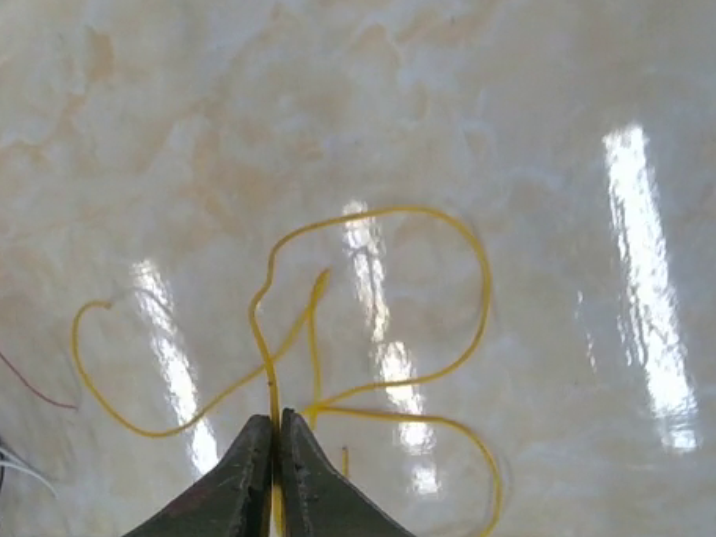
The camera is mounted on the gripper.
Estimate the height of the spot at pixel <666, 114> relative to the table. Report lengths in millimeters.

0 millimetres.

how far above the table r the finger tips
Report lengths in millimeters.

107 millimetres.

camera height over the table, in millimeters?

239 millimetres.

